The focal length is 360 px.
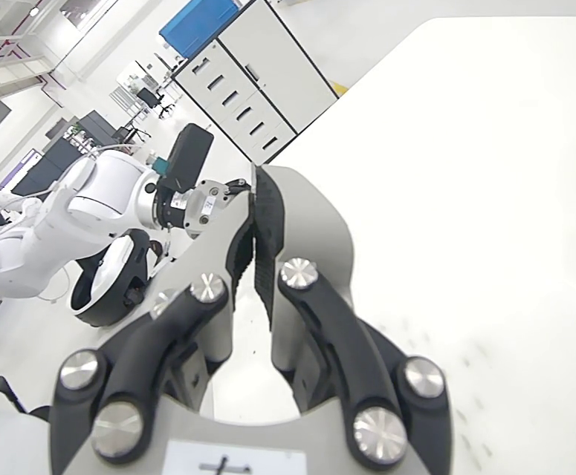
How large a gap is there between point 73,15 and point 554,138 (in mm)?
7119

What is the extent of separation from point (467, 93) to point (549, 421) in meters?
0.361

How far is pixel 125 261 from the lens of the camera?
2.274 meters

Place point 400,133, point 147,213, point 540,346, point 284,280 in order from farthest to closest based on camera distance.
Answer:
1. point 400,133
2. point 147,213
3. point 540,346
4. point 284,280

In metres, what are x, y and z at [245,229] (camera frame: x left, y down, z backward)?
(0.012, -0.003, -0.106)

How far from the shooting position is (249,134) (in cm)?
244.4

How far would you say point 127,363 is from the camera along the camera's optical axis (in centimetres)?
6.7

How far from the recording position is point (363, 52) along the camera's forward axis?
2.806 metres

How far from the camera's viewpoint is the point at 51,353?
2707 mm

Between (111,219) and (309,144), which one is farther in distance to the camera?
(309,144)

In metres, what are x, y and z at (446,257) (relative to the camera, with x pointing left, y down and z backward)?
(-0.139, 0.014, -0.331)

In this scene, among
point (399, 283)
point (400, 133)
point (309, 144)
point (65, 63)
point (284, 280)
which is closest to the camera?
point (284, 280)

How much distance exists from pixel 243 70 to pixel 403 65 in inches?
73.23

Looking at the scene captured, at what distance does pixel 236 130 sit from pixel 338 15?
2580 mm

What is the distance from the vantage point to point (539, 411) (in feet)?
0.757

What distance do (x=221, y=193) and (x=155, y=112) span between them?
5640mm

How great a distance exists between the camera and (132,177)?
1.443 feet

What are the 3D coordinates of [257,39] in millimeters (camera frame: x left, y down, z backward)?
(163, -1271, -2108)

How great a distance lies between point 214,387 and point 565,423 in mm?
324

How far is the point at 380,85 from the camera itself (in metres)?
0.596

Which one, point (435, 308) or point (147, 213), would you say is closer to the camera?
point (435, 308)

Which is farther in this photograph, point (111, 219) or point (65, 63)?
point (65, 63)

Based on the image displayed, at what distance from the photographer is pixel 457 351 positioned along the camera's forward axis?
0.280 m
